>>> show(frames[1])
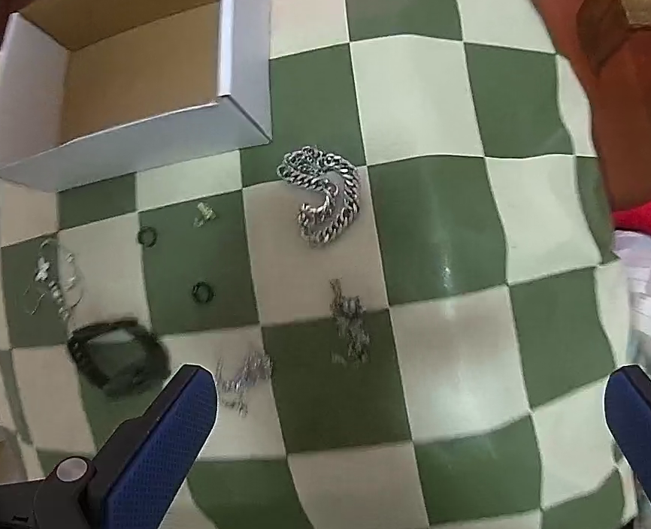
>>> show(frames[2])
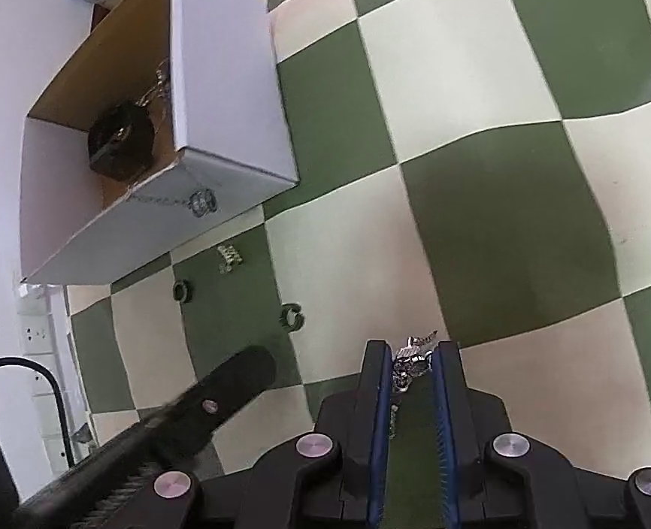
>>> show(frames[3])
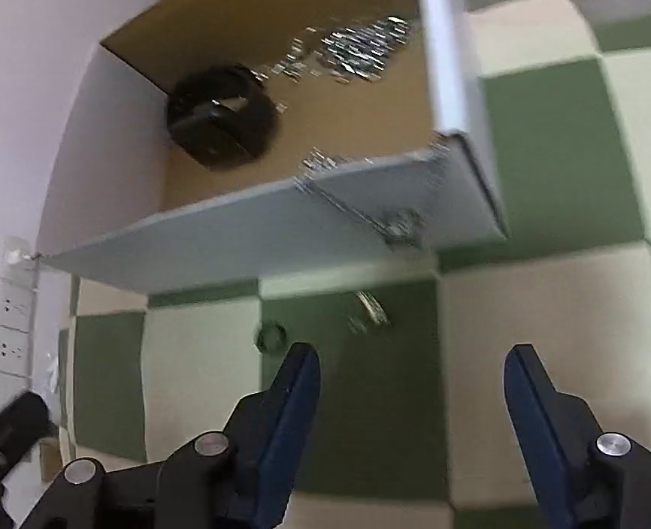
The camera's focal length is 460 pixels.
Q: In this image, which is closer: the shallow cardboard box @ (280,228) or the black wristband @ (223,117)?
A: the shallow cardboard box
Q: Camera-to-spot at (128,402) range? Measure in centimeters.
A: 22.1 centimetres
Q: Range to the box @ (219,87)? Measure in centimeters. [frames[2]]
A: 18.1 centimetres
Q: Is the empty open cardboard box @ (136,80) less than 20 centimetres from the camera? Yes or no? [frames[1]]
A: no
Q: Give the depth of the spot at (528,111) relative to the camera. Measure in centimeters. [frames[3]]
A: 15.5 centimetres
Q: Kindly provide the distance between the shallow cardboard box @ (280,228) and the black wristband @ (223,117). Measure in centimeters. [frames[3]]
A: 8.0 centimetres
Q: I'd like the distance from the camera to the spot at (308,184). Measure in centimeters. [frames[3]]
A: 10.6 centimetres
